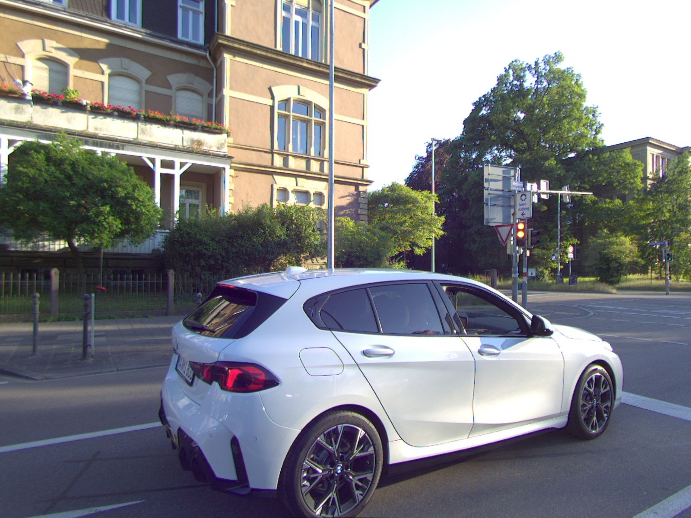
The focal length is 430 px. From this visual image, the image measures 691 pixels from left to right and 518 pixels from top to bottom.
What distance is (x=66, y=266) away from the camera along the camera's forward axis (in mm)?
14553

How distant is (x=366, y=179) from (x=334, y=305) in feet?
63.9

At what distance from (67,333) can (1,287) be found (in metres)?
5.98

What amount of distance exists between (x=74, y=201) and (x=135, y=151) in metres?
4.65

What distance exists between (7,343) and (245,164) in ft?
39.1

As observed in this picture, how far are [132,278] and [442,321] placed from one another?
14.4m

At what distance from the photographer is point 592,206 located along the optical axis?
1999 inches

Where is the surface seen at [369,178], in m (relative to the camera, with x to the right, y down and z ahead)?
(1.19, -3.94, 21.74)

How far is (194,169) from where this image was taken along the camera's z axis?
61.7ft

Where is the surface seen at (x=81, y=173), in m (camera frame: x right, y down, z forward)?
(-7.67, -2.38, 12.35)

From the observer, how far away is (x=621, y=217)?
148 ft

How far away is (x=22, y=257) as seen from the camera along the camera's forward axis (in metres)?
13.9

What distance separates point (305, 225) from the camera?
15968 millimetres

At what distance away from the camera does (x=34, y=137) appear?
14.3 metres

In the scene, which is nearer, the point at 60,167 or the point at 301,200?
the point at 60,167

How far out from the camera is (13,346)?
25.8 feet

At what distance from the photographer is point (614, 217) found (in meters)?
45.4

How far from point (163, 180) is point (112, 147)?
9.35 ft

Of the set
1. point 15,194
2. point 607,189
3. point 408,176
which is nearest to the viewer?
point 15,194

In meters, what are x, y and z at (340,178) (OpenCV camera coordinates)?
(-0.25, -3.80, 21.04)

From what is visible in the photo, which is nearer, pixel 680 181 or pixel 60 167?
pixel 60 167

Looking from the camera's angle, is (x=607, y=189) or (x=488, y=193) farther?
(x=607, y=189)

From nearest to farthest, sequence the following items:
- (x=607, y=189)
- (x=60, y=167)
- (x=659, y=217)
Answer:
(x=60, y=167) → (x=659, y=217) → (x=607, y=189)
